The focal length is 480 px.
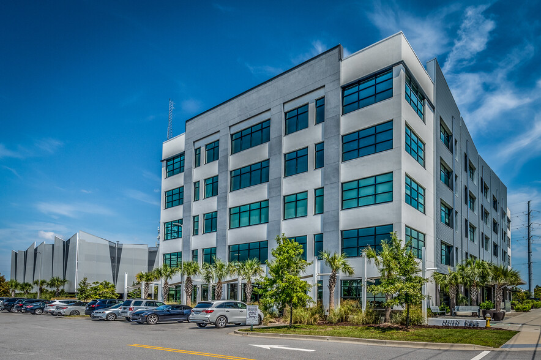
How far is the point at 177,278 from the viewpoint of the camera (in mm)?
50250

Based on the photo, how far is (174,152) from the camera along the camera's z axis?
54875mm

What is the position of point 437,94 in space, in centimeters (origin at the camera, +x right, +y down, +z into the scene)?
(1425, -729, 4106)

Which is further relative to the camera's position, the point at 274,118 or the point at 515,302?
the point at 515,302

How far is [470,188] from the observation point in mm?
52000

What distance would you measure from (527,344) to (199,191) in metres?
36.1

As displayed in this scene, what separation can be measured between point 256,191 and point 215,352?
1074 inches

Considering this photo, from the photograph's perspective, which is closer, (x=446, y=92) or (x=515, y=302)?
(x=446, y=92)

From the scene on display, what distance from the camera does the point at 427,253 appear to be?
3628 cm

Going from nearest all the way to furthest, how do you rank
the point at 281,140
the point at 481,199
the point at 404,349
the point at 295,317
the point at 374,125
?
the point at 404,349
the point at 295,317
the point at 374,125
the point at 281,140
the point at 481,199

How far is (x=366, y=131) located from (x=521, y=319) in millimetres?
19435

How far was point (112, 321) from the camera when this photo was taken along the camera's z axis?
3625cm

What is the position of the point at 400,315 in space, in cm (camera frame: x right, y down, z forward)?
(706, 733, 2609)

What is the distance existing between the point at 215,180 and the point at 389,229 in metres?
21.2

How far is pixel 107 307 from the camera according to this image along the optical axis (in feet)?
127

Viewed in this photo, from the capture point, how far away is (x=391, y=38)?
1363 inches

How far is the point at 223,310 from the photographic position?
1115 inches

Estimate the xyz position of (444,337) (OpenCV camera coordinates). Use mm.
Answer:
(7280, 6564, 20094)

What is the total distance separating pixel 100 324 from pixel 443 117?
105 feet

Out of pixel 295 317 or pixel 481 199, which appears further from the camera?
pixel 481 199

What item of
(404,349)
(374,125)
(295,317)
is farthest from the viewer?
(374,125)

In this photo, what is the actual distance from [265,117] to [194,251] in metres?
16.2

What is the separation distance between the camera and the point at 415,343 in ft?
60.4
